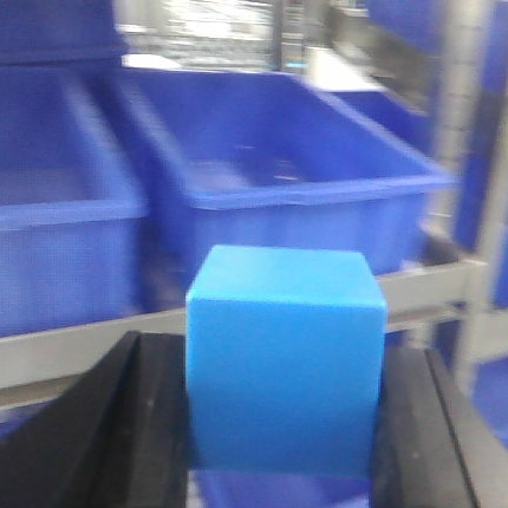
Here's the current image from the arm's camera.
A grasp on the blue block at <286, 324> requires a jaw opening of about 3.4cm.
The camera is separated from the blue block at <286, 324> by 9.8cm.
